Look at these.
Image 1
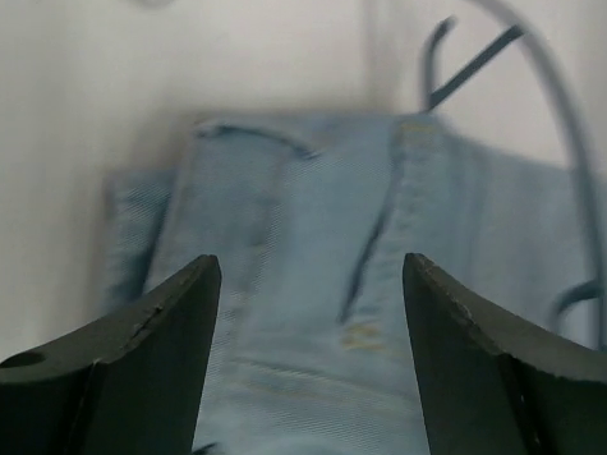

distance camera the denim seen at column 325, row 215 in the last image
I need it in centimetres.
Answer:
26.2 cm
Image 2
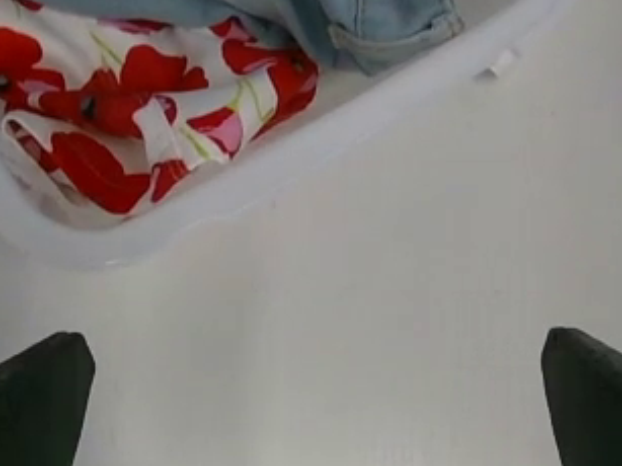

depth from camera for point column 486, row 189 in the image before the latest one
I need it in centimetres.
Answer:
35.7 cm
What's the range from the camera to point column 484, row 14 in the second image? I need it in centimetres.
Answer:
34.2 cm
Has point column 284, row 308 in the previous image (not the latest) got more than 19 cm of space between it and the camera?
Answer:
Yes
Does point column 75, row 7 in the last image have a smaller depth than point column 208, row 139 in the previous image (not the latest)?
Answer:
No
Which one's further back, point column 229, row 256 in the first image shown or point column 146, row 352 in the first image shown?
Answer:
Point column 229, row 256 in the first image shown
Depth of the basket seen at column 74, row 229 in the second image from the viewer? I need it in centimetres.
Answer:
26.2 cm
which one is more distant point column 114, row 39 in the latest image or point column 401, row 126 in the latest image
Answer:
Point column 401, row 126 in the latest image
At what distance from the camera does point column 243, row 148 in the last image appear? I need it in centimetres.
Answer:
29.8 cm
